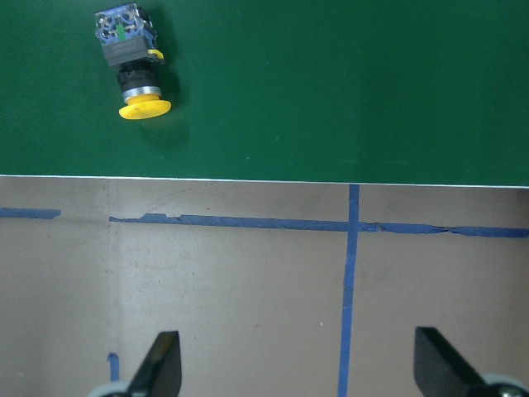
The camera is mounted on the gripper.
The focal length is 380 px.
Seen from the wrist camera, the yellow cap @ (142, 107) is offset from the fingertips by 11cm left.
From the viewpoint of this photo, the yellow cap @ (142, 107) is 29cm away.
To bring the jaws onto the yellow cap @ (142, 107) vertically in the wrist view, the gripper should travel 11cm up.
